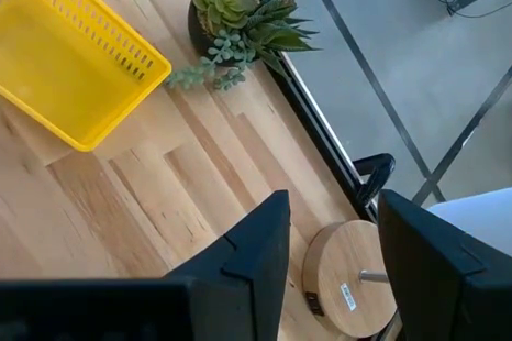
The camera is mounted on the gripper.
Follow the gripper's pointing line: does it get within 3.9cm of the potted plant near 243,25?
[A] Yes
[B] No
B
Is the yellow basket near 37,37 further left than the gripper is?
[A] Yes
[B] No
A
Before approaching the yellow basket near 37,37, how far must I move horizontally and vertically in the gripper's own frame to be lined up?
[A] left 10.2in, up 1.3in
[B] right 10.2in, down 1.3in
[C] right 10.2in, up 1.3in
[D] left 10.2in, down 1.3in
A
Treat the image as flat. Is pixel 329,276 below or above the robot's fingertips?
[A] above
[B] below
B
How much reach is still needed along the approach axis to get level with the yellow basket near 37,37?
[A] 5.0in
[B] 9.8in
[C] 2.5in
B
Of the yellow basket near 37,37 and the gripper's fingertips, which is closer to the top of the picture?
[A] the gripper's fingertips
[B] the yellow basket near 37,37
B
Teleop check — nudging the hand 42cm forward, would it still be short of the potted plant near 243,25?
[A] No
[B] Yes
A
